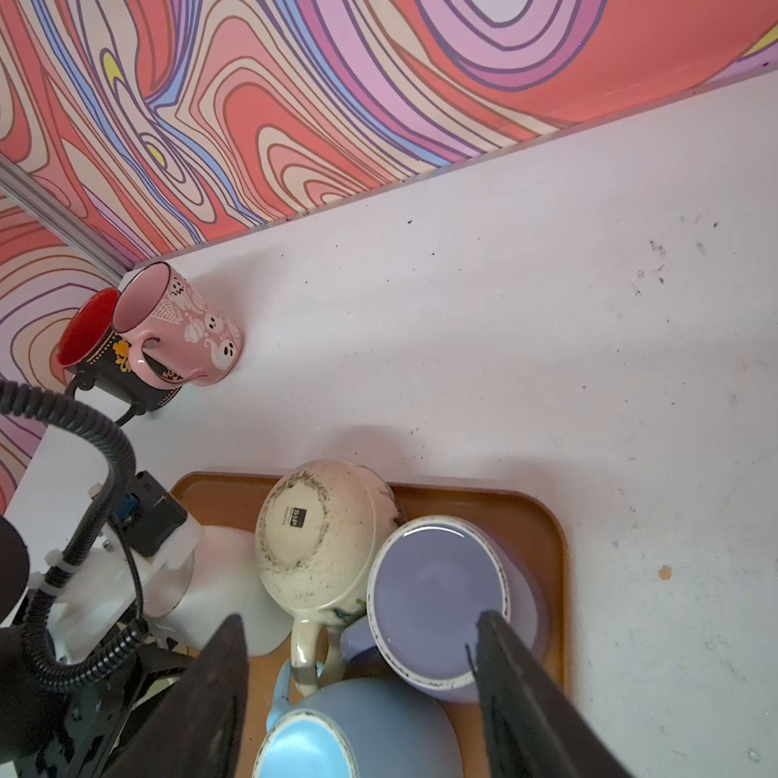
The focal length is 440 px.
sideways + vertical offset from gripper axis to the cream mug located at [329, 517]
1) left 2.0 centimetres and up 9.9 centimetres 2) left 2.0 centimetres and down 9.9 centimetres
2)
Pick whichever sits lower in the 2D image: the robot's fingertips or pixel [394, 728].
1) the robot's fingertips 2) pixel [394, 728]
2)
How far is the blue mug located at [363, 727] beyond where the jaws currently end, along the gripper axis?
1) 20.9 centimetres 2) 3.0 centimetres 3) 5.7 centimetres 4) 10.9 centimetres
3)
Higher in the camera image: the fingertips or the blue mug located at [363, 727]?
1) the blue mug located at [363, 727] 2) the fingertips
2)
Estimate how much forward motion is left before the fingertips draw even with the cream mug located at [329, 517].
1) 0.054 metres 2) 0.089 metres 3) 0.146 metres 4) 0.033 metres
3)
